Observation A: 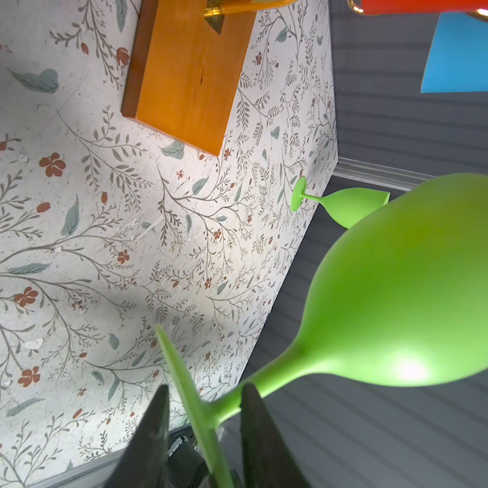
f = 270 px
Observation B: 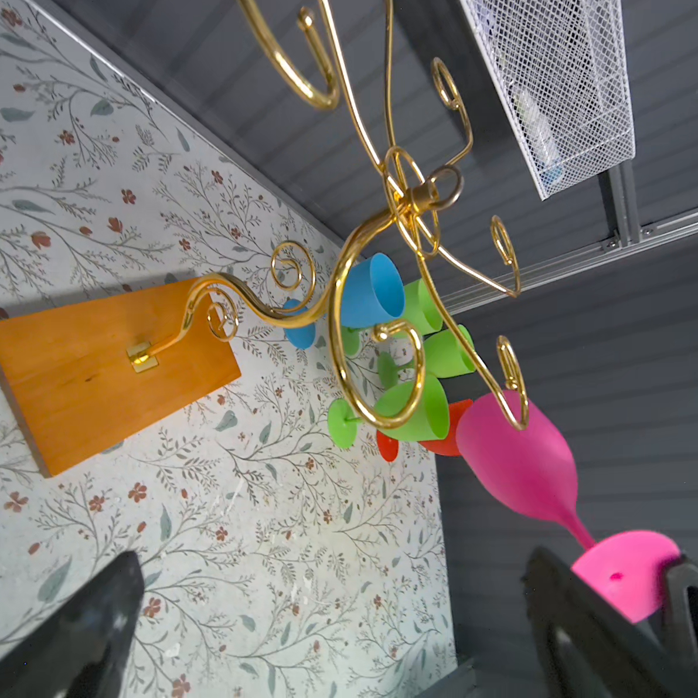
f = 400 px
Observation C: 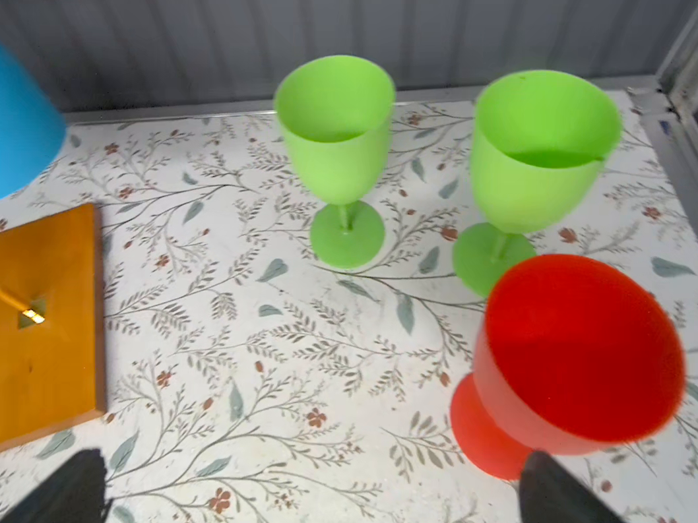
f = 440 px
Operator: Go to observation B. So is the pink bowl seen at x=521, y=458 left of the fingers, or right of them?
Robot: right
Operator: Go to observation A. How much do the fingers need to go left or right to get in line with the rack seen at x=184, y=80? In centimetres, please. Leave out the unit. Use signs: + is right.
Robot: -1.6
